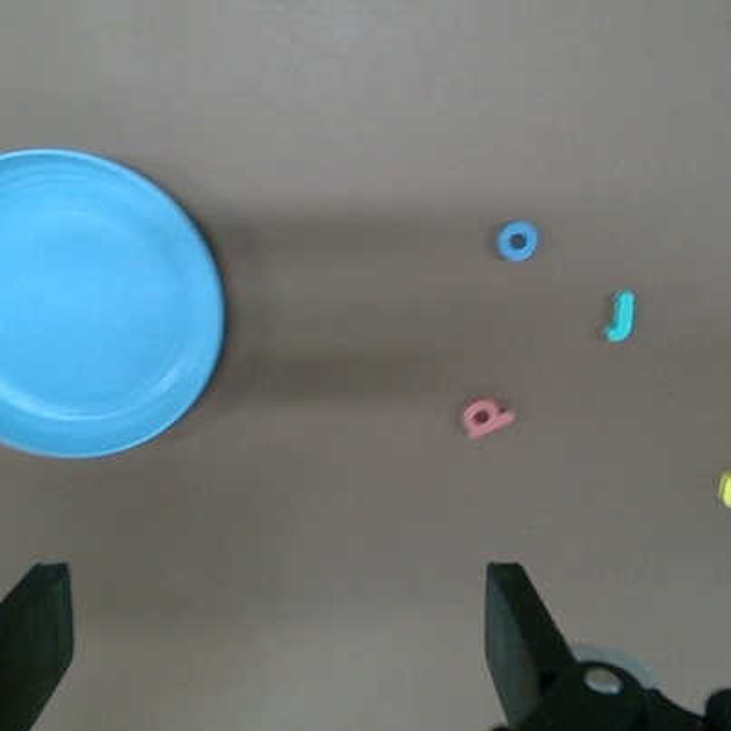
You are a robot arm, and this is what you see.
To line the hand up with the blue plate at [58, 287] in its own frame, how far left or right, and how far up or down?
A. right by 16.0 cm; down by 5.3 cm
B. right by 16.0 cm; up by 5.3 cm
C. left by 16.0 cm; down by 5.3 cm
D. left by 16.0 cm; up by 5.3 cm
D.

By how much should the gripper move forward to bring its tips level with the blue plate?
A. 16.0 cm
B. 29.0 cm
B.

